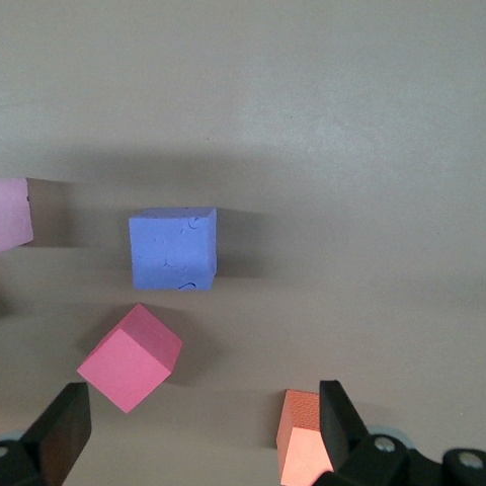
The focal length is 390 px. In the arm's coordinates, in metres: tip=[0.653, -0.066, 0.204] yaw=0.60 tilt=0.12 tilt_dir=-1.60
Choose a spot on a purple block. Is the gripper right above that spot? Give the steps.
Purple block: pixel (173, 249)
Going straight down, the gripper lands at: (233, 260)
Error right in the picture ~ -0.044 m
Error up in the picture ~ 0.025 m
Picture right, in the arm's axes = (cos(yaw), sin(yaw)) = (cos(0.60), sin(0.60)) = (0.825, 0.565)
Picture up, in the arm's axes = (-sin(yaw), cos(yaw)) = (-0.565, 0.825)
Move = error right * picture right + error up * picture up = -0.044 * (0.825, 0.565) + 0.025 * (-0.565, 0.825) = (-0.050, -0.004) m
Goal = tip + move = (0.653, -0.066) + (-0.050, -0.004) = (0.603, -0.070) m
Distance to move = sqrt((-0.050)**2 + (-0.004)**2) = 0.050 m
Lined up (within 0.02 m)? 0.050 >= 0.02, so no
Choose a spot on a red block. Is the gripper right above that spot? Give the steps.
Red block: pixel (130, 356)
Going straight down, the gripper lands at: (233, 260)
Error right in the picture ~ -0.085 m
Error up in the picture ~ -0.069 m
Picture right, in the arm's axes = (cos(yaw), sin(yaw)) = (cos(0.60), sin(0.60)) = (0.825, 0.565)
Picture up, in the arm's axes = (-sin(yaw), cos(yaw)) = (-0.565, 0.825)
Move = error right * picture right + error up * picture up = -0.085 * (0.825, 0.565) + (-0.069) * (-0.565, 0.825) = (-0.031, -0.105) m
Goal = tip + move = (0.653, -0.066) + (-0.031, -0.105) = (0.622, -0.171) m
Distance to move = sqrt((-0.031)**2 + (-0.105)**2) = 0.109 m
Lined up (within 0.02 m)? 0.109 >= 0.02, so no
